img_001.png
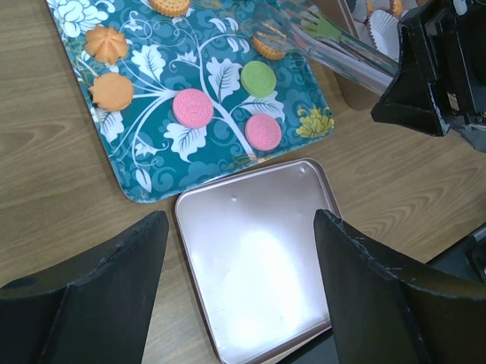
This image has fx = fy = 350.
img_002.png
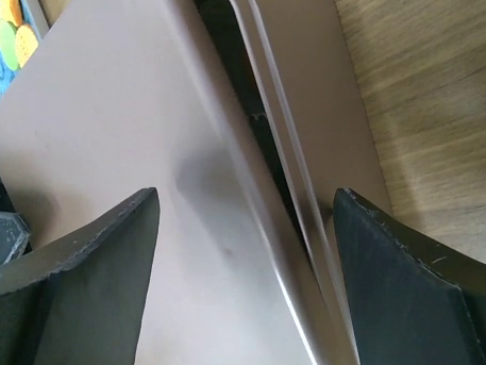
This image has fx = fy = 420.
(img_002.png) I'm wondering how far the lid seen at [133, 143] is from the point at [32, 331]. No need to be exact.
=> 5 in.
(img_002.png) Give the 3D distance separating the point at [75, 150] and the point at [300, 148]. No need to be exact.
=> 5 in.
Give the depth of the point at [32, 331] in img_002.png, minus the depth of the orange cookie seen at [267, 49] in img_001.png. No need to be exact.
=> -14 in.
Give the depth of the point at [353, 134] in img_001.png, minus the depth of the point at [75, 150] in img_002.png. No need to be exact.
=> 10 in.
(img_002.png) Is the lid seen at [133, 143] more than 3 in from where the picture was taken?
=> Yes.
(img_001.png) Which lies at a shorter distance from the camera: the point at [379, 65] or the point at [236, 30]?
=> The point at [379, 65].
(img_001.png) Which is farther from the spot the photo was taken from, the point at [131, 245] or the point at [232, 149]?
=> The point at [232, 149].
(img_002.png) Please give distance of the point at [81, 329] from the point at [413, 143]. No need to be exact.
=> 6 in.
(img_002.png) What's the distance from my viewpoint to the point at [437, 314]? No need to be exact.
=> 3 in.
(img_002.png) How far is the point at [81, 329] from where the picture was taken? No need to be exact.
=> 3 in.
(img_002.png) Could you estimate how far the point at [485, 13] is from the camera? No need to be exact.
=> 6 in.
